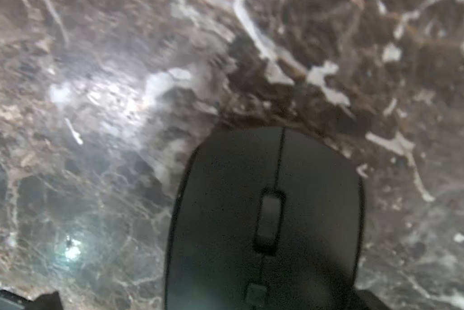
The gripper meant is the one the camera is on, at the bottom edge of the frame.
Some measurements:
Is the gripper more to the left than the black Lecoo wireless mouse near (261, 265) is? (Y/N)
Y

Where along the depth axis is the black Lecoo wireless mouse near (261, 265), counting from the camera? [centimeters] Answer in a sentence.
It's 8.8cm away.

